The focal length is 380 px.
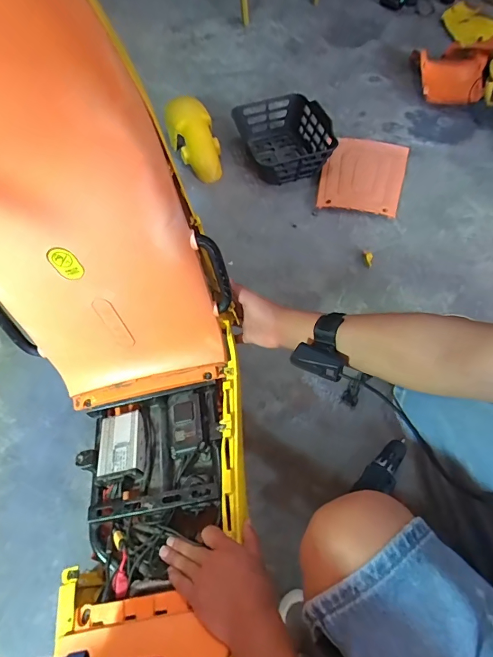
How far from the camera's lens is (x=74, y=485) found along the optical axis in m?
0.781

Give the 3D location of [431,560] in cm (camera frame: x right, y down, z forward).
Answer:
(16.0, 20.0, 32.3)

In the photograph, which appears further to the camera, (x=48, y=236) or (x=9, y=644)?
(x=9, y=644)

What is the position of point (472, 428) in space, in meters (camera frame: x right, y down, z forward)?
(0.265, 0.117, 0.441)

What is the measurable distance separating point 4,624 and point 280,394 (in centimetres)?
65.8

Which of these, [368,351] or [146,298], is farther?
[146,298]

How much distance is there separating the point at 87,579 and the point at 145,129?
0.617 metres

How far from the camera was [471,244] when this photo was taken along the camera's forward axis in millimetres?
1066

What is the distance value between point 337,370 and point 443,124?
1330mm

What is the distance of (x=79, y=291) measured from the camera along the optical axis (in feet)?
1.669

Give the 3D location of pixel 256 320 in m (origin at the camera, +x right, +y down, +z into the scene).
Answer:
(0.016, -0.013, 0.613)

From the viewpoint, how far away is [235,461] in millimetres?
552

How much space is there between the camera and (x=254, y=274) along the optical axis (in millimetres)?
1043

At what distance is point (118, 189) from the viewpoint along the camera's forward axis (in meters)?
0.412

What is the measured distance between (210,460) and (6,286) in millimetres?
385

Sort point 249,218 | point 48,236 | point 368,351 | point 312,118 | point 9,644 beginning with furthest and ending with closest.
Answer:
point 312,118 → point 249,218 → point 9,644 → point 368,351 → point 48,236

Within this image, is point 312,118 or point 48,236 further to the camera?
point 312,118

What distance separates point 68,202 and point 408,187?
108.1 cm

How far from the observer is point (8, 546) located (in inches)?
28.58

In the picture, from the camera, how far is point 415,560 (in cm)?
32.0

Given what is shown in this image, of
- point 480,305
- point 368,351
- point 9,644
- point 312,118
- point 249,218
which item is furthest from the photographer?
point 312,118

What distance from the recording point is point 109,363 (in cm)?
60.3

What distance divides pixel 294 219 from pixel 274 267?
0.190m
